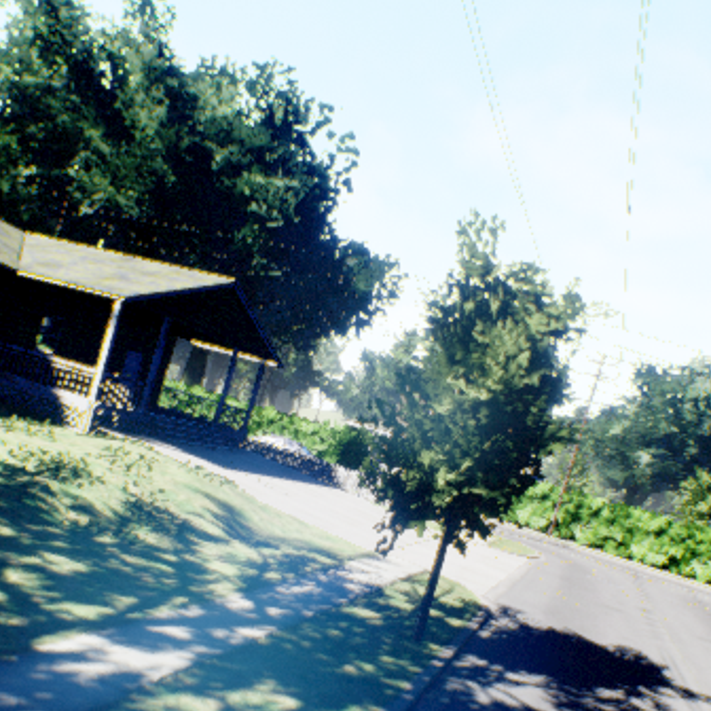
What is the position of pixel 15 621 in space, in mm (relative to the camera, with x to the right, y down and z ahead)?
(-3718, 2913, 7053)

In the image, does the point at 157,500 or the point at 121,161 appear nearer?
the point at 157,500

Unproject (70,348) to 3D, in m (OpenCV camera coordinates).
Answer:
(-11.19, -0.13, 27.08)

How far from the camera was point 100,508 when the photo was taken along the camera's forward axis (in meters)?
12.5

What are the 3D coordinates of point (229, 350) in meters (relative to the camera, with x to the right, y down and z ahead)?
(-5.80, -0.05, 31.69)

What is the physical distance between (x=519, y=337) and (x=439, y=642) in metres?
5.04

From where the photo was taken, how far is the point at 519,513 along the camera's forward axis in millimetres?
44217

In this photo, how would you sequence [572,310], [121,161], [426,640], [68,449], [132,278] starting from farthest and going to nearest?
[121,161]
[132,278]
[68,449]
[426,640]
[572,310]

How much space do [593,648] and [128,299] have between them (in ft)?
53.8

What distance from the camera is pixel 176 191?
72710 millimetres

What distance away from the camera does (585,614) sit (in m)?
17.5

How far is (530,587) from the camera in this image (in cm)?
1949

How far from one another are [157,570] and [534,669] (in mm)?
6530

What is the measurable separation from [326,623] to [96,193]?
214 ft

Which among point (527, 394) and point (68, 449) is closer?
point (527, 394)

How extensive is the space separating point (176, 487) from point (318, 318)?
216 feet

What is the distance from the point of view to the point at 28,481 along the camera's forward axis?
1191 centimetres

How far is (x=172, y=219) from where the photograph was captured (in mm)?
73695

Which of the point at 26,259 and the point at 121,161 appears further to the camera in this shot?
the point at 121,161

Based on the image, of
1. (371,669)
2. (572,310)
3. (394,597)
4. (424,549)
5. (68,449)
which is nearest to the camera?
(371,669)

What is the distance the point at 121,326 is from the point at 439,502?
23096mm

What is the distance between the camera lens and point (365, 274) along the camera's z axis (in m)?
74.8

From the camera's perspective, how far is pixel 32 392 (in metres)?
22.6
